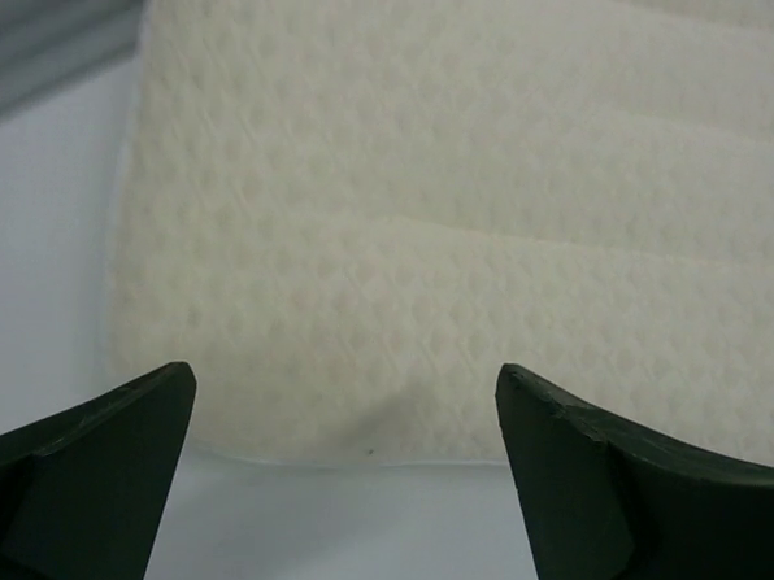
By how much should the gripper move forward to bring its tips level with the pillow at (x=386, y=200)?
9 cm
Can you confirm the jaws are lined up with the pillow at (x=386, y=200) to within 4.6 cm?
yes
